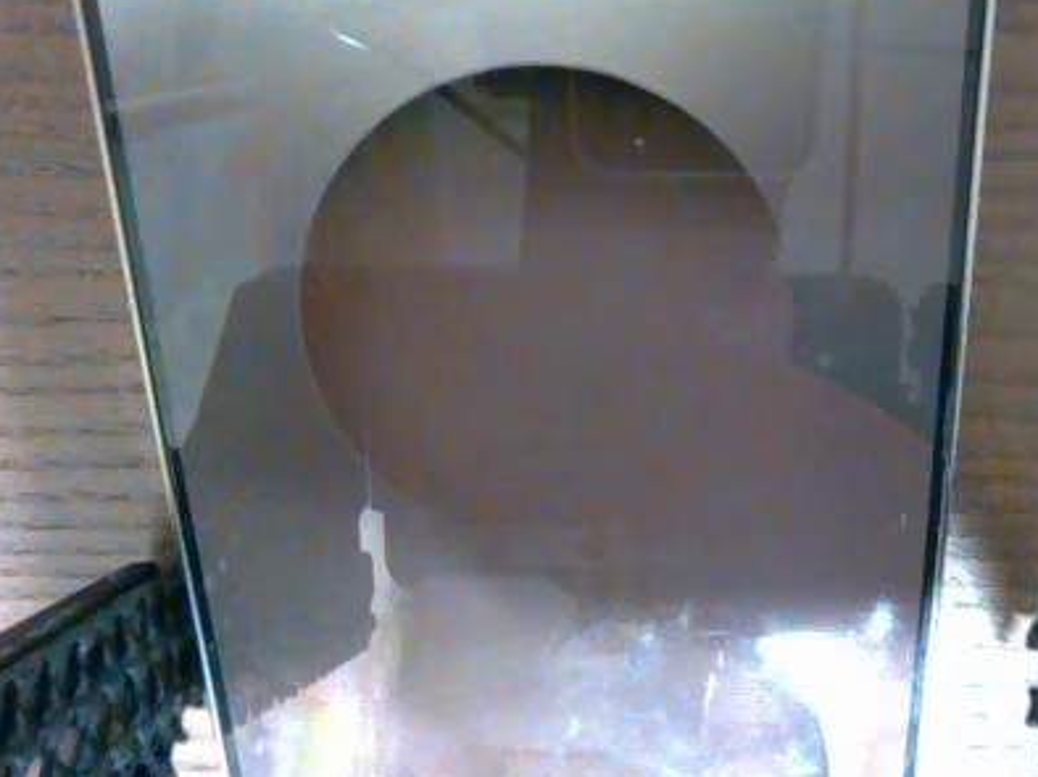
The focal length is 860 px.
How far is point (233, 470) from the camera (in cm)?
8.4
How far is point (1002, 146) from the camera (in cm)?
8.6
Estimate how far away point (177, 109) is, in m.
0.074
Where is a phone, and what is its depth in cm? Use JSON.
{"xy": [538, 90], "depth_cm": 7.4}
